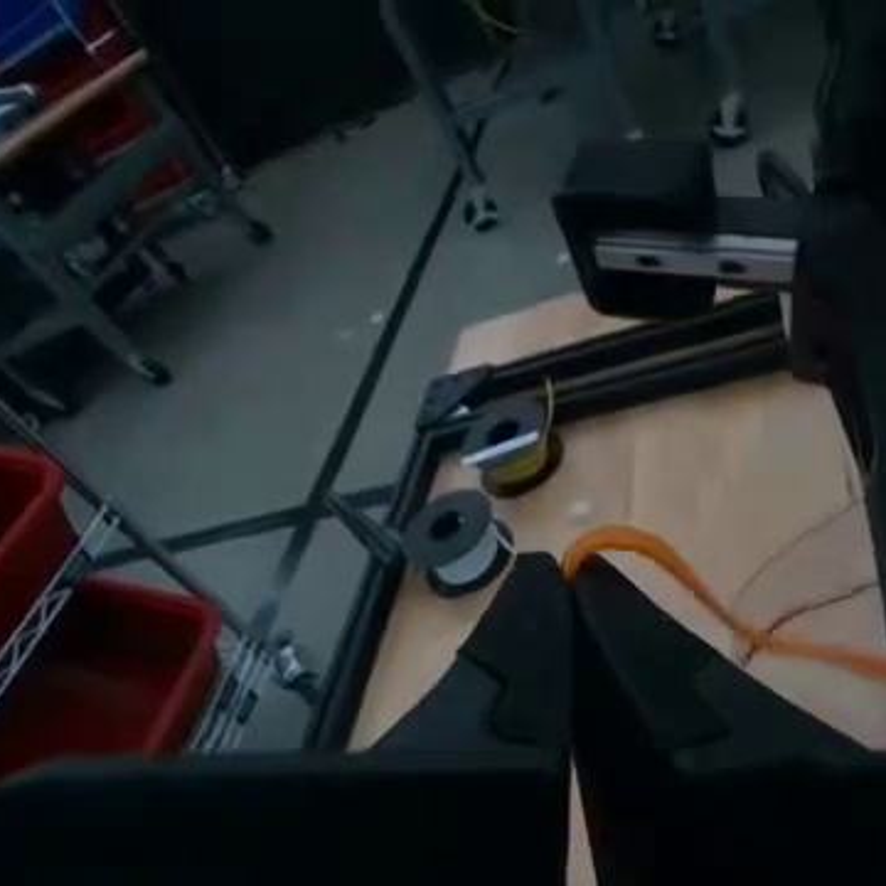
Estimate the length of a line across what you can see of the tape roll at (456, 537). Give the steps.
Actual span ≈ 5.5 cm
Edges: (424, 569), (494, 519)
Apparent span = √((494 − 424)² + (569 − 519)²) = 86 px
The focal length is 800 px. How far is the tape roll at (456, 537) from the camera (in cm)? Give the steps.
Distance from the camera = focal length × actual span / apparent span = 800 × 5.5 / 86 = 51.2 cm
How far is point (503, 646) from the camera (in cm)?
7.6
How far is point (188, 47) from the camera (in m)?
4.14
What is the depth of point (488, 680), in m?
0.07
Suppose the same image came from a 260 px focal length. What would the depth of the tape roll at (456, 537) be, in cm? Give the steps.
Distance from the camera = focal length × actual span / apparent span = 260 × 5.5 / 86 = 16.6 cm
